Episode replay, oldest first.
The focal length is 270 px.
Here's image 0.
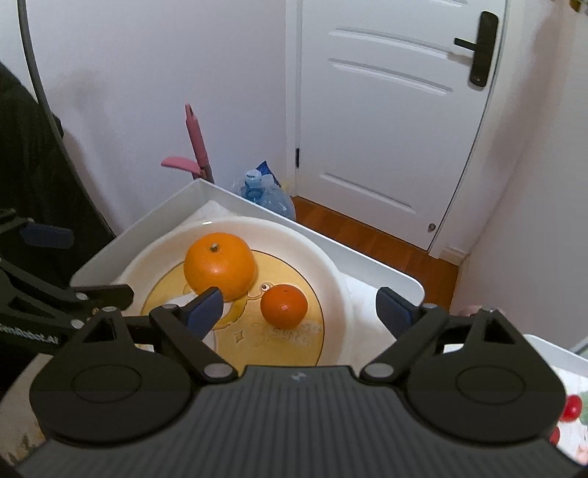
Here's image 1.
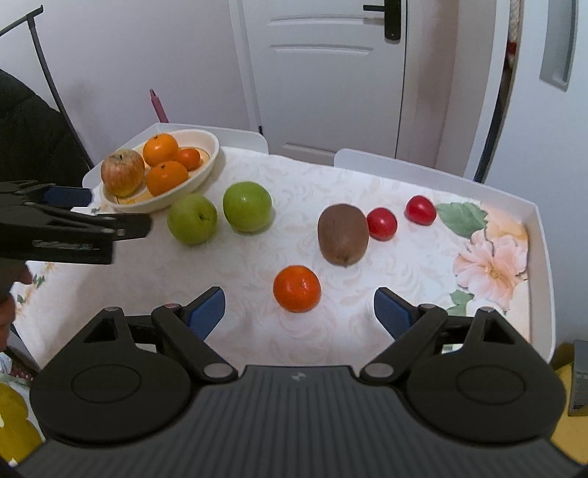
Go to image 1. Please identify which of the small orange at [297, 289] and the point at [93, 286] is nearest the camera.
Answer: The small orange at [297, 289].
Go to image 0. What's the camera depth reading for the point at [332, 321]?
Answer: 20.8 cm.
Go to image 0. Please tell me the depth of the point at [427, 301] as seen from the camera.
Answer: 107.6 cm.
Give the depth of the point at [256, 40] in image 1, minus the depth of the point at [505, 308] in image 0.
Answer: 59.0 cm.
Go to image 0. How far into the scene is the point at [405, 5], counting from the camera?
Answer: 65.2 cm.
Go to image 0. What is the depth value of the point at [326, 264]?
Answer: 22.9 cm.
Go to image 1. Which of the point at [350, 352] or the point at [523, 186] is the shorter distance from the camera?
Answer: The point at [350, 352].
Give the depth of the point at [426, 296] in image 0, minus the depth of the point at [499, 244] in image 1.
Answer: 84.6 cm.
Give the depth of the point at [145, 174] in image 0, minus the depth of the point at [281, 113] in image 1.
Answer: -64.9 cm.
